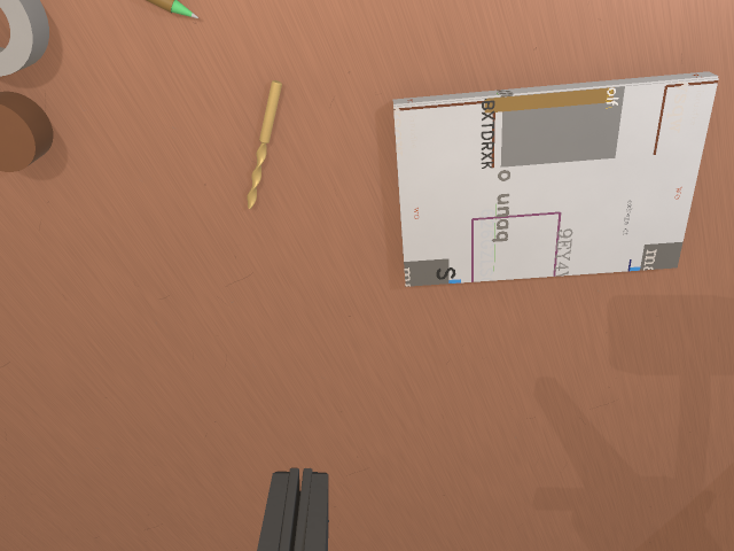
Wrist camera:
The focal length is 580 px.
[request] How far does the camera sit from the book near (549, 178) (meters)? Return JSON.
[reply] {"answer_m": 0.360}
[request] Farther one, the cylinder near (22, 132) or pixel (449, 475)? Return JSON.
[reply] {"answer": "pixel (449, 475)"}
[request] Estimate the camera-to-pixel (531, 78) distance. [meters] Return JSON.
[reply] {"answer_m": 0.341}
